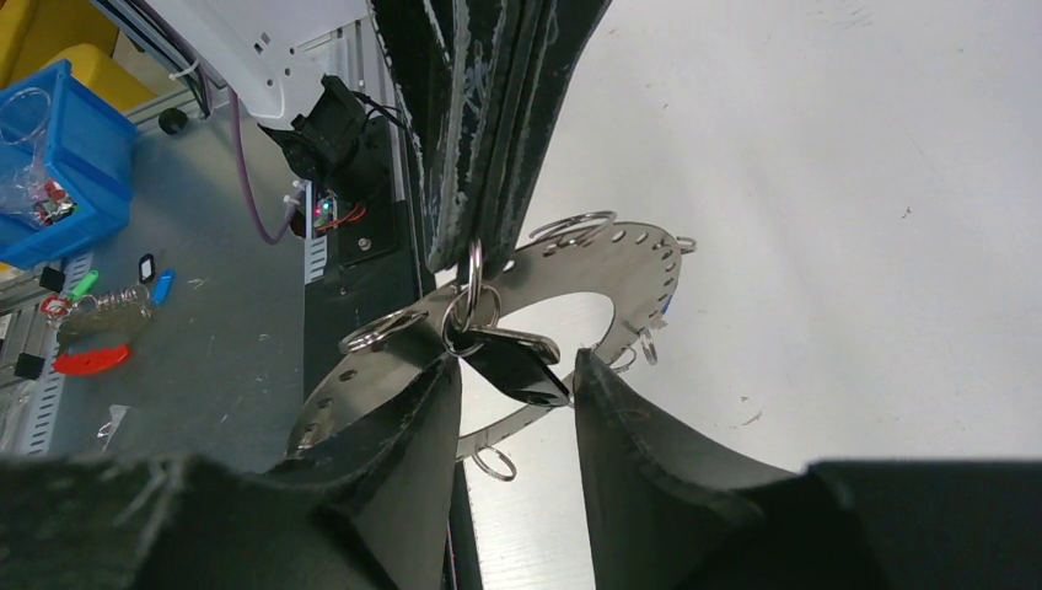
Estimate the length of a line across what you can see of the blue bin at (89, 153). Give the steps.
True span ≈ 26.7 cm
Opposite edges: (68, 62), (68, 255)
Span in pixels = 255 - 62 = 193 px
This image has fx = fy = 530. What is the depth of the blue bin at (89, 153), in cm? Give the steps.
Depth = focal length * true span / span in pixels = 530 * 26.7 / 193 = 73.3 cm
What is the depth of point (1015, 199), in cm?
40.8
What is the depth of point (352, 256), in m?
0.573
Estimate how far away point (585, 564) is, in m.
0.393
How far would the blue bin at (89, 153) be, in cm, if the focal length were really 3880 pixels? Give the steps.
Depth = focal length * true span / span in pixels = 3880 * 26.7 / 193 = 536.8 cm
